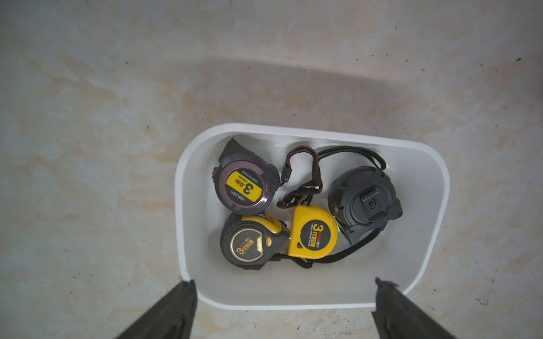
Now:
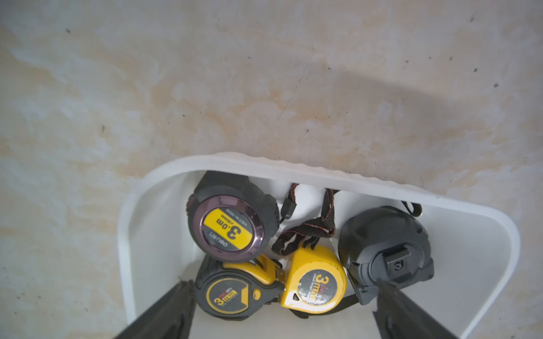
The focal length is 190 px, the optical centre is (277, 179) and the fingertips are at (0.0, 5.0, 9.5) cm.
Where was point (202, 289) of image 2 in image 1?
[227, 241]
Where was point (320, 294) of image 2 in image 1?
[318, 240]
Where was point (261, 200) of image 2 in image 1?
[265, 161]
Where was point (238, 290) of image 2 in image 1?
[254, 239]
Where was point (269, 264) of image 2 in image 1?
[276, 221]
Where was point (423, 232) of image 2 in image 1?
[386, 176]
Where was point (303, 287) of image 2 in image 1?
[304, 236]
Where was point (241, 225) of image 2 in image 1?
[253, 182]
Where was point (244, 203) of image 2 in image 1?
[254, 165]
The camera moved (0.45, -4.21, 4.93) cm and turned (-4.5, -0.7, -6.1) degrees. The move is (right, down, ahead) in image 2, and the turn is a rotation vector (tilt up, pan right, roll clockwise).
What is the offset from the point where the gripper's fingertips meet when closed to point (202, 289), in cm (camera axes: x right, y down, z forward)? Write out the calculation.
In image 1: (227, 241)
Lens distortion: small
Corrected for the turn = (227, 241) rotated by (4.5, 0.7, 6.1) degrees = (225, 219)
Parallax in y = 219 - 289 = -70 px
Pixels from centre = 219 - 179 = 40 px
Depth = (focal length * move down - pixels from centre * move ahead) / parallax = (190 * (-4.21) - 40 * 4.93) / (-70) = (-799.9 - 197.2) / (-70) = -997.1 / (-70) = 14.2 cm
Right of the camera ~ -5.7 cm
Down from the camera ~ 7.7 cm
From the fingertips = (right, down, depth) - fingertips = (-5.7, 7.7, 14.2) - (0.0, 5.0, 9.5) = (-5.7, 2.7, 4.7) cm
If I closed now, would that point be between the fingertips? no
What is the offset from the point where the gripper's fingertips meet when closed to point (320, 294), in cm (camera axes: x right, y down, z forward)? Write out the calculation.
In image 1: (318, 240)
Lens distortion: small
Corrected for the turn = (318, 240) rotated by (4.5, 0.7, 6.1) degrees = (314, 228)
Parallax in y = 228 - 294 = -66 px
Pixels from centre = 228 - 179 = 49 px
Depth = (focal length * move down - pixels from centre * move ahead) / parallax = (190 * (-4.21) - 49 * 4.93) / (-66) = (-799.9 - 241.57) / (-66) = -1041.47 / (-66) = 15.8 cm
Right of the camera ~ 3.5 cm
Down from the camera ~ 8.9 cm
From the fingertips = (right, down, depth) - fingertips = (3.5, 8.9, 15.8) - (0.0, 5.0, 9.5) = (3.5, 3.9, 6.3) cm
If I closed now, would that point be between the fingertips? no
